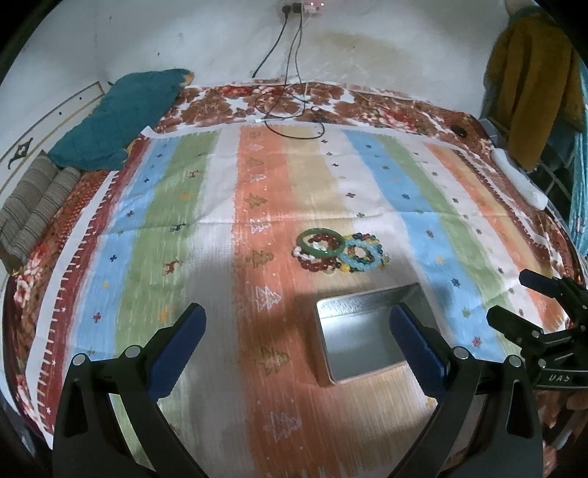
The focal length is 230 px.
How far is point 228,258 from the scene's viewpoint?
0.33 metres

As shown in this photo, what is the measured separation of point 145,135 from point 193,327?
723mm

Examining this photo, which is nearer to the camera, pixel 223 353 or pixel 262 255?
pixel 223 353

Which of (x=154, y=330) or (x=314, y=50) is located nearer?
(x=154, y=330)

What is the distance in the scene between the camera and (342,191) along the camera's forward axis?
0.45m

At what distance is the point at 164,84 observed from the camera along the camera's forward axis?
61.9 centimetres

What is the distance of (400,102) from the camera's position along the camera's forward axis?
0.84 m

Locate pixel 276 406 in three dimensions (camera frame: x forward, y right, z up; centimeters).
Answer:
(20.2, -2.3, -18.2)

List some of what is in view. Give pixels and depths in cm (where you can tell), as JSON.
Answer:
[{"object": "empty metal tin", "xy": [362, 340], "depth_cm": 26.7}, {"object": "mustard garment", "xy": [529, 85]}, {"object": "teal pillow", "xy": [121, 118], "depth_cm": 48.0}, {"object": "light blue bead bracelet", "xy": [362, 254]}, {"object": "dark red bead bracelet", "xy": [319, 262]}, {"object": "folded striped blanket", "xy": [33, 206]}]

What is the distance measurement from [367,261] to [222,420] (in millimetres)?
305

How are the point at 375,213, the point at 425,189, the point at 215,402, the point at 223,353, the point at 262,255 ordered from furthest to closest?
1. the point at 425,189
2. the point at 375,213
3. the point at 262,255
4. the point at 223,353
5. the point at 215,402

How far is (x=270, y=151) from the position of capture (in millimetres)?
527

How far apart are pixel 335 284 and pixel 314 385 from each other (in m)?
0.15

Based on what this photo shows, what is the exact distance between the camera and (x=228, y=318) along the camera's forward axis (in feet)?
0.87

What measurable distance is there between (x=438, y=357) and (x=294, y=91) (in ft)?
3.21

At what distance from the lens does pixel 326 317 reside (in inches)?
10.87

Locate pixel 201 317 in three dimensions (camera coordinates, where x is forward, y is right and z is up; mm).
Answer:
(103, -49, -38)

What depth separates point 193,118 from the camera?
2.101 feet
